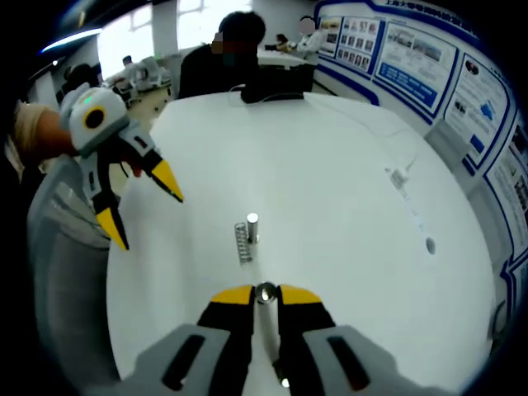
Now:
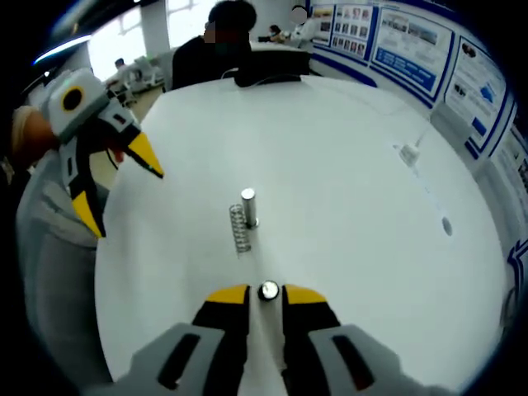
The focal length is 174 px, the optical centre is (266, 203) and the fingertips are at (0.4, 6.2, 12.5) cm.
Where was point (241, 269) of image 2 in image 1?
[243, 276]
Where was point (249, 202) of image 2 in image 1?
[253, 225]
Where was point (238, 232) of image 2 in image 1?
[242, 246]
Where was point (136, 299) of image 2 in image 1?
[147, 300]
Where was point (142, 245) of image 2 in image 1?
[155, 251]
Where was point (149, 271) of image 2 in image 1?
[161, 275]
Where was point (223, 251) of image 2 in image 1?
[228, 261]
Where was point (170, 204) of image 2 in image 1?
[182, 216]
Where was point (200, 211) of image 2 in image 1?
[208, 225]
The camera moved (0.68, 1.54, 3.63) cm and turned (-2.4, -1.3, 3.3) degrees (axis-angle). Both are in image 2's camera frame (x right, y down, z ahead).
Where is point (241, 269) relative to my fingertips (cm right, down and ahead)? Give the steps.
In image 1: (243, 276)
Lens distortion: small
Corrected for the turn = (243, 276) rotated by (2.4, 1.3, -3.3) degrees = (251, 268)
Parallax in x = 251 − 241 = 10 px
Pixels from centre = 251 − 266 = -15 px
Depth = (focal length × move right − pixels from centre × move ahead) ÷ parallax = (174 × 0.68 − (-15) × 3.63) ÷ 10 = (118.32 − (-54.45)) ÷ 10 = 172.77 ÷ 10 = 17.3 cm
Right of the camera ≈ -2.7 cm
Down from the camera ≈ 6.9 cm
From the fingertips = (right, down, depth) − fingertips = (-2.7, 6.9, 17.3) − (0.4, 6.2, 12.5) = (-3.1, 0.7, 4.8) cm
Would closing now pinch that exact spot? no
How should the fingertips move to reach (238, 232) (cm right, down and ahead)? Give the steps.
In image 1: (242, 246)
Lens distortion: small
Corrected for the turn = (242, 246) rotated by (2.4, 1.3, -3.3) degrees = (248, 239)
Parallax in x = 248 − 238 = 10 px
Pixels from centre = 248 − 266 = -18 px
Depth = (focal length × move right − pixels from centre × move ahead) ÷ parallax = (174 × 0.68 − (-18) × 3.63) ÷ 10 = (118.32 − (-65.34)) ÷ 10 = 183.66 ÷ 10 = 18.4 cm
Right of the camera = (x − centre x) × depth ÷ focal length = (238 − 266) × 18.4 ÷ 174 = -3.0 cm
Down from the camera = (y − centre y) × depth ÷ focal length = (232 − 203) × 18.4 ÷ 174 = 3.1 cm
From the fingertips = (right, down, depth) − fingertips = (-3.0, 3.1, 18.4) − (0.4, 6.2, 12.5) = (-3.4, -3.1, 5.9) cm
Would closing now pinch that exact spot? no
